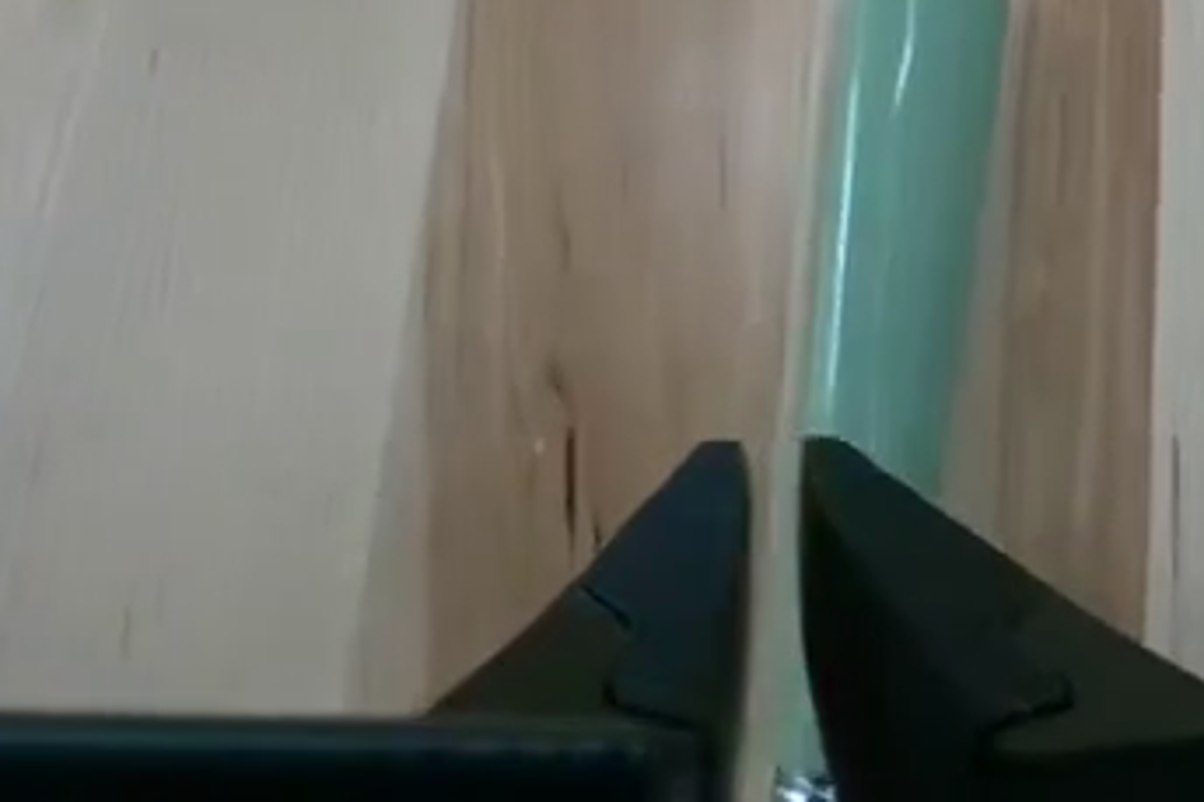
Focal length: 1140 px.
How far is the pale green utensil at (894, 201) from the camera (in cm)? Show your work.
Real span: about 1.9 cm
Edges: (821, 192), (981, 213)
Span in the image = sqrt((981 - 821)^2 + (213 - 192)^2) = 161 px
Depth = focal length * real span / span in the image = 1140 * 1.9 / 161 = 13.5 cm
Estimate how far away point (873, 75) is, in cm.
13.3
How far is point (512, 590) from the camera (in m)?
0.122
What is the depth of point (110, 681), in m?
0.118
